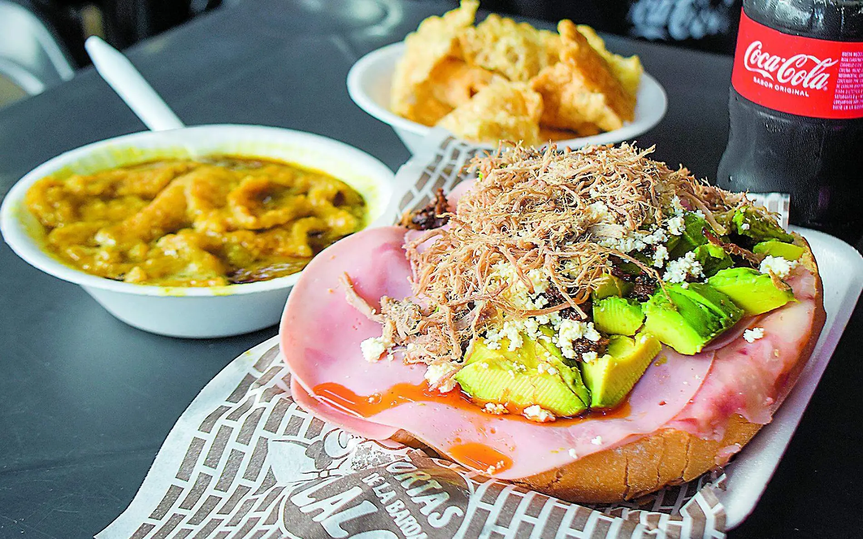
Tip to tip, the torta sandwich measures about 6 inches.
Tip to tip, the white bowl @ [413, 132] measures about 6 inches.
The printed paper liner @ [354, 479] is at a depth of 14 inches.
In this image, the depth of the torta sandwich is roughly 14 inches.
